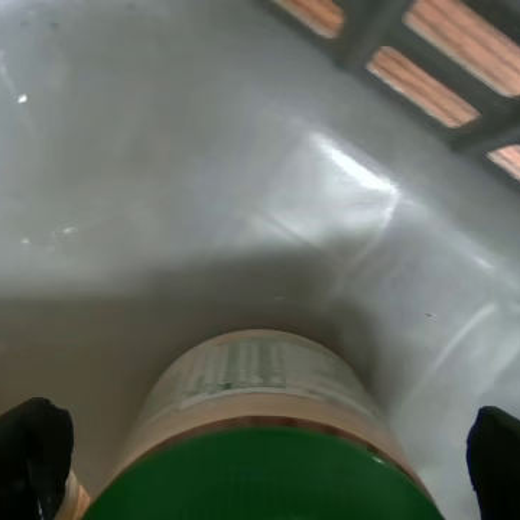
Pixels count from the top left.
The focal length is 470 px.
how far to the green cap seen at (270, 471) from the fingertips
~0.025 metres
